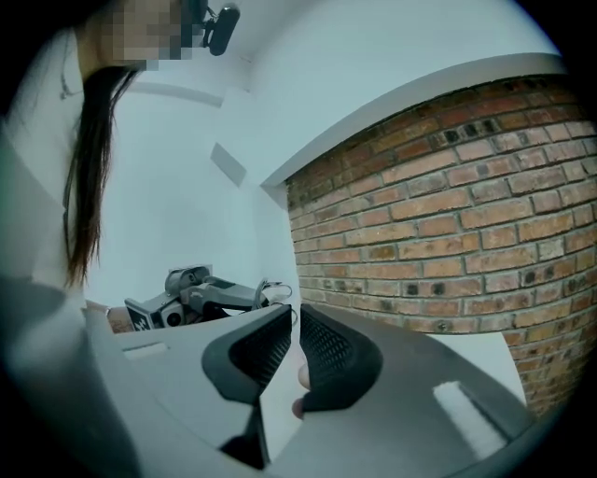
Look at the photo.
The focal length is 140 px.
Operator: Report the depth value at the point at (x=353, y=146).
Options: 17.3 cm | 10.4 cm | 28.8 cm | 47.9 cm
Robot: 47.9 cm
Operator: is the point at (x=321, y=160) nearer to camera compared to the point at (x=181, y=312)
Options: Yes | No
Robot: No
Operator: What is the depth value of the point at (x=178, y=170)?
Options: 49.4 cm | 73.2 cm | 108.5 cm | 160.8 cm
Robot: 49.4 cm
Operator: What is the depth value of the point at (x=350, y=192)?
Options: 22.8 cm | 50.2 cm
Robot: 50.2 cm
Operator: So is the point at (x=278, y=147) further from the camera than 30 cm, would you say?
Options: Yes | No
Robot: Yes
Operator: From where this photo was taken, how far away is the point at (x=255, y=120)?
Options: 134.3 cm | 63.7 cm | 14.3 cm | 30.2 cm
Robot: 63.7 cm
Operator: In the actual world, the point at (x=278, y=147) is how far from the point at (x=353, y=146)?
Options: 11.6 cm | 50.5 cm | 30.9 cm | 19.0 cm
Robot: 30.9 cm
